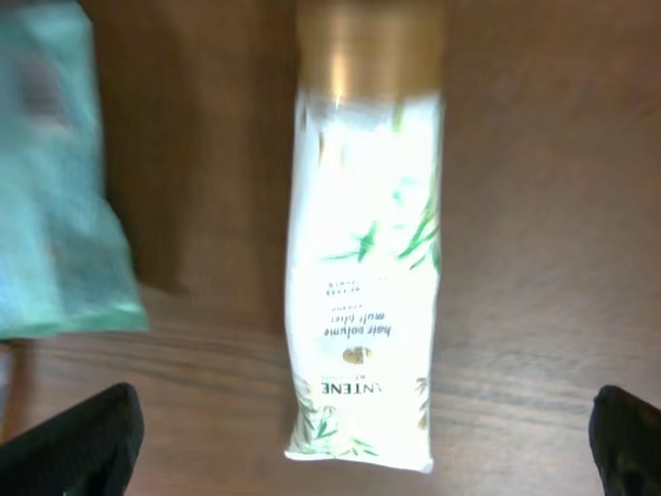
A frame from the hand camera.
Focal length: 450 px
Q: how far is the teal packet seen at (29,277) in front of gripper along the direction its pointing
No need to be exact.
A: 58 mm
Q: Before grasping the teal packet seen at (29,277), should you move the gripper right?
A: no
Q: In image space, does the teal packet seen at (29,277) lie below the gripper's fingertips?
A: no
